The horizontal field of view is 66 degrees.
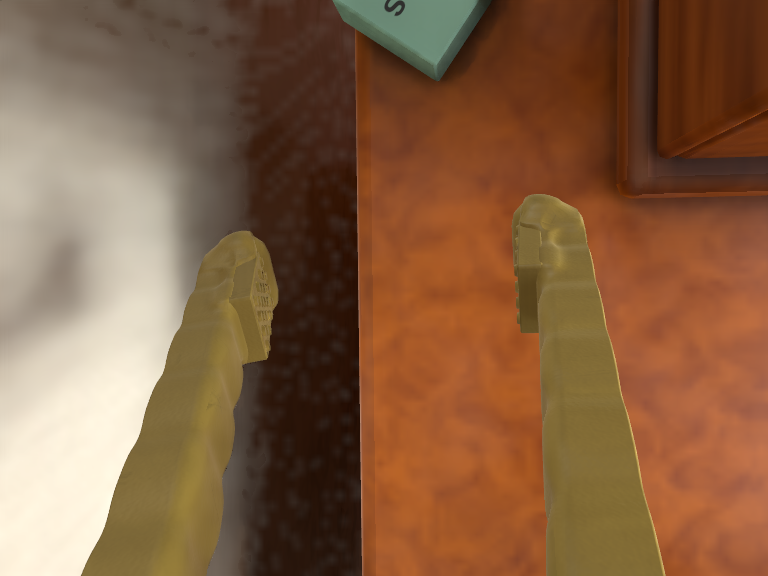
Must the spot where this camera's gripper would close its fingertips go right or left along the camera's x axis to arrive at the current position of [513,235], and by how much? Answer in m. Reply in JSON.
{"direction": "right", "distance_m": 0.034}

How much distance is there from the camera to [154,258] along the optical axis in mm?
237

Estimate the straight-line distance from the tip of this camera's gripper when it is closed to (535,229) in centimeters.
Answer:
4.3

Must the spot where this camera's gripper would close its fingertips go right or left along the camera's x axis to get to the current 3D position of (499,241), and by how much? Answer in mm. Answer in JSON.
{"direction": "right", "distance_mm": 42}

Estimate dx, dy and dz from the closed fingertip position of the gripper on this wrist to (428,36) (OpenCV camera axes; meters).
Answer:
(0.013, -0.078, 0.032)

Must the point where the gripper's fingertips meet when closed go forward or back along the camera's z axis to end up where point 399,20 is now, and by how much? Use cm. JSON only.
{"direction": "forward", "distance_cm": 3.3}

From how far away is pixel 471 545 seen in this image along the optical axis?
23.2 centimetres

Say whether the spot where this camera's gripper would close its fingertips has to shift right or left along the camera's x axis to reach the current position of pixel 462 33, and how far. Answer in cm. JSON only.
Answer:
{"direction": "right", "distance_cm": 2.6}

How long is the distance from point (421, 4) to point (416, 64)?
0.021 metres

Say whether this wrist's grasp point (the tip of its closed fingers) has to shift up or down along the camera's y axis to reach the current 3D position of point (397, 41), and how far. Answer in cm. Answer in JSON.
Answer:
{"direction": "up", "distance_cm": 7.7}

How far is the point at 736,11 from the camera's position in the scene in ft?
0.437

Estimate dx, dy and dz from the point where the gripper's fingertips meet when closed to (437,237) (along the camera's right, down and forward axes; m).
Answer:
(0.018, -0.010, 0.055)

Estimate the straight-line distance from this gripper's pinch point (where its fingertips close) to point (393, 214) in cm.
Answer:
6.0

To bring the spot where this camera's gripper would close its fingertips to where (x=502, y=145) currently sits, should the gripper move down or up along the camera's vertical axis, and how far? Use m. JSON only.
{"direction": "up", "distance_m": 0.044}

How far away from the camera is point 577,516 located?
0.071 meters

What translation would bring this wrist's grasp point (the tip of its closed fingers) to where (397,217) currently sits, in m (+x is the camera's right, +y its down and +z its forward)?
(0.003, -0.018, 0.057)

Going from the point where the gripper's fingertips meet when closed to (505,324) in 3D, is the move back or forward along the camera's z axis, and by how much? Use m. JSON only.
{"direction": "forward", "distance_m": 0.053}

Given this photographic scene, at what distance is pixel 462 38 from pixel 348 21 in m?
0.044

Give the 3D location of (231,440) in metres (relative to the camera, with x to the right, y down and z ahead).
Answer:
(-0.029, 0.029, 0.112)

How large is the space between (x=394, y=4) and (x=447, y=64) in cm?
2.9
